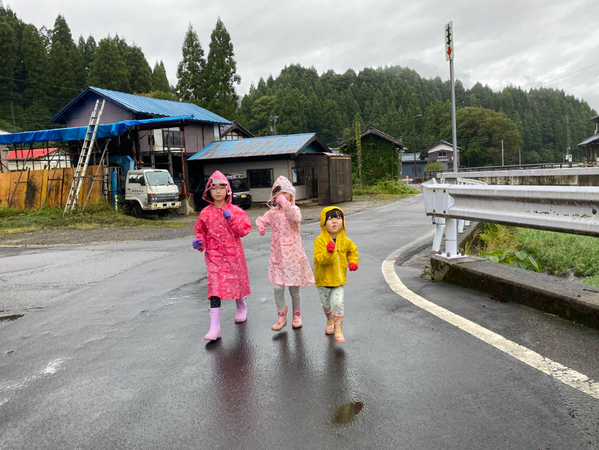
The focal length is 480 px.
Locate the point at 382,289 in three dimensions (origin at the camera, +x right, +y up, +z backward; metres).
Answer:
(0.97, -0.75, -5.61)

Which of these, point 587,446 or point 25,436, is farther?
point 25,436

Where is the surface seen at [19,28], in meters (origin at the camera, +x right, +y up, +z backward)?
(-37.57, 26.34, -64.92)

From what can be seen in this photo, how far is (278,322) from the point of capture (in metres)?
4.39

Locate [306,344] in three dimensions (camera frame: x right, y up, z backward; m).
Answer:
(0.06, -0.97, -3.93)

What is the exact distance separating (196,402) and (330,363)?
100 centimetres

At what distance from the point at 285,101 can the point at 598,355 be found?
73764mm

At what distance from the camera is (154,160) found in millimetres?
27327

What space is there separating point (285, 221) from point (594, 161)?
6191cm

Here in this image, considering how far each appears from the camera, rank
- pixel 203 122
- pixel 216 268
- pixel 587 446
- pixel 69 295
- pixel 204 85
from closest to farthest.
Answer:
pixel 587 446 → pixel 216 268 → pixel 69 295 → pixel 203 122 → pixel 204 85

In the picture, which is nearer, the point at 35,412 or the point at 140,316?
the point at 35,412

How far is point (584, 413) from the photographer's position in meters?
2.49

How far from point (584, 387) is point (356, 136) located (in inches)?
1433

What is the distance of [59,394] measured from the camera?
319cm

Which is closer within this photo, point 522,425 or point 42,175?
point 522,425

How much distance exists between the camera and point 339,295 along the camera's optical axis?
4.09 metres

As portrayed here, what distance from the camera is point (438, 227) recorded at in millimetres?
6604

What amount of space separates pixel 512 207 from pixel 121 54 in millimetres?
75568

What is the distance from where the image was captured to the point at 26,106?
2334 inches

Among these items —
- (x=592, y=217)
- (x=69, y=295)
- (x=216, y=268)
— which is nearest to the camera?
(x=592, y=217)

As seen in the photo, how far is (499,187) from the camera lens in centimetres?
489

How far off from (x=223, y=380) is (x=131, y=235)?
11.6 m

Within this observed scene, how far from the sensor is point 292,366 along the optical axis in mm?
3461
